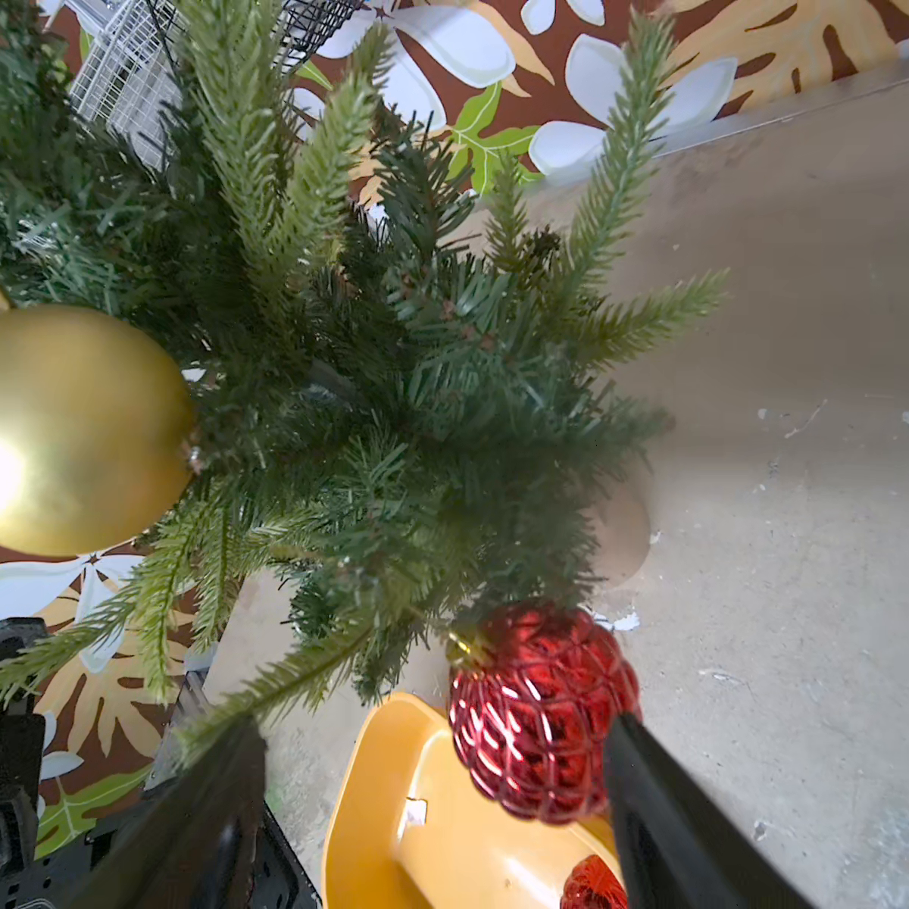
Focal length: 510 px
Query: in the cam frame, jaws up or down toward the shallow yellow plastic tray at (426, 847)
Result: down
Query: What's the remaining forward stroke to the shallow yellow plastic tray in cm? Number only.
Result: 16.7
Query: Where's the faceted red ornament at (536, 705) relative to the claw, left or right?
Result: right
Query: How far does the TCP still need to travel forward to reach the level of the shiny gold ornament at (51, 405) in cm? Number only.
Result: 4.0
Query: Give the lateral move that would center the gripper on the shallow yellow plastic tray. Answer in cm. Number only. Positive means right.
Result: -0.5
